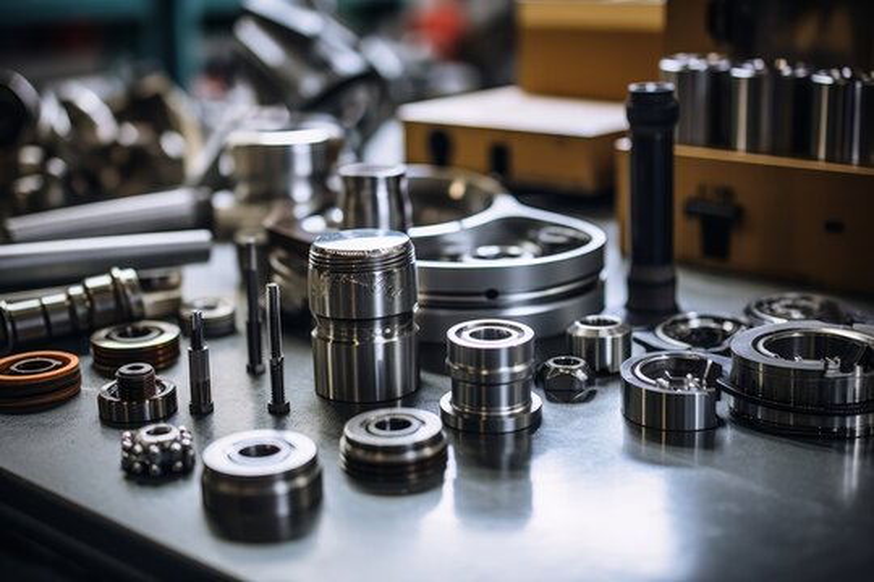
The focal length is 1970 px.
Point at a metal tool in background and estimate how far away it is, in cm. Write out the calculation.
Location: (651, 202)
Edge pixels: (651, 83), (651, 322)
Span in the image = 322 − 83 = 239 px
Actual span ≈ 17.0 cm
Depth = focal length × actual span ÷ span in the image = 1970 × 17.0 ÷ 239 = 140.1 cm
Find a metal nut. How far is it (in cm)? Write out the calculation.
Location: (567, 379)
Edge pixels: (538, 372), (593, 385)
Span in the image = √((593 − 538)² + (385 − 372)²) = 57 px
Actual span ≈ 3.6 cm
Depth = focal length × actual span ÷ span in the image = 1970 × 3.6 ÷ 57 = 124.4 cm
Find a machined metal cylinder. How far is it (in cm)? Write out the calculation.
Location: (364, 316)
Edge pixels: (360, 230), (368, 401)
Span in the image = √((368 − 360)² + (401 − 230)²) = 171 px
Actual span ≈ 10.6 cm
Depth = focal length × actual span ÷ span in the image = 1970 × 10.6 ÷ 171 = 122.1 cm
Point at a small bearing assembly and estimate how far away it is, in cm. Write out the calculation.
Location: (261, 484)
Edge pixels: (203, 493), (321, 476)
Span in the image = √((321 − 203)² + (493 − 476)²) = 119 px
Actual span ≈ 6.6 cm
Depth = focal length × actual span ÷ span in the image = 1970 × 6.6 ÷ 119 = 109.3 cm
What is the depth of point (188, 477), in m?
1.134
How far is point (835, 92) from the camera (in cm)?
143.6
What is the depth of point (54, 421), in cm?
122.6
